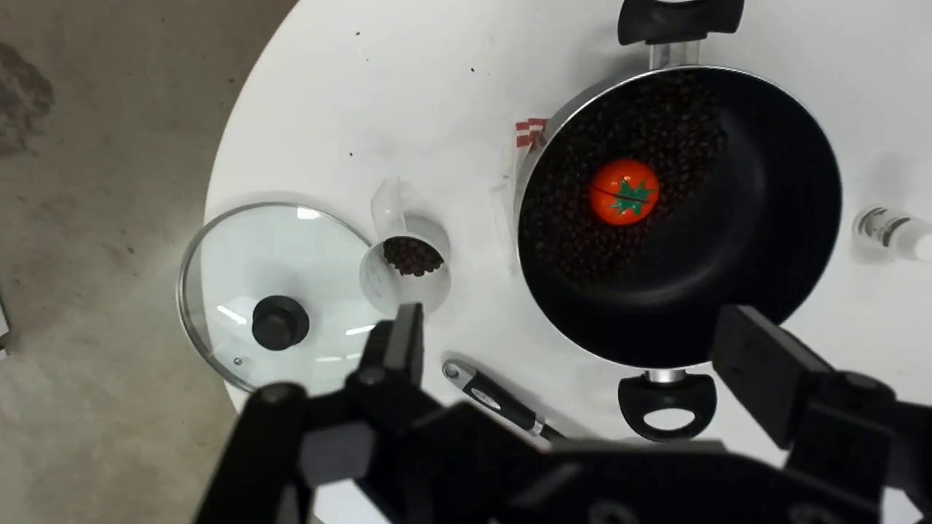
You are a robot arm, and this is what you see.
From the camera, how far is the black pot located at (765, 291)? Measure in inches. Looks like 17.4 in.
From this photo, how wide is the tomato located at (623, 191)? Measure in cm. I'd put it at 6.3 cm.
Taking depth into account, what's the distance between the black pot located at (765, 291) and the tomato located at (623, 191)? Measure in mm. They're about 146 mm apart.
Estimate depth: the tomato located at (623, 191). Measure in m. 0.495 m, roughly.
